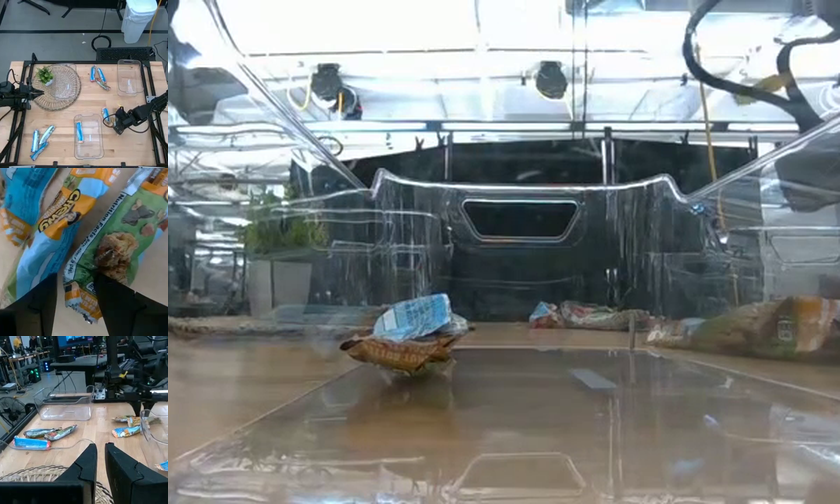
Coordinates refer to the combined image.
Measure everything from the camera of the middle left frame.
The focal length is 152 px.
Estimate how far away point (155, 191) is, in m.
0.08
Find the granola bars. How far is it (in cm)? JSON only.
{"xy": [99, 248], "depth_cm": 9.0}
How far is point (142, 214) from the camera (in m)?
0.08
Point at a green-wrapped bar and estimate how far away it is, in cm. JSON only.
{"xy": [113, 248], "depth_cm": 8.7}
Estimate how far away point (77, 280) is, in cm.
9.5
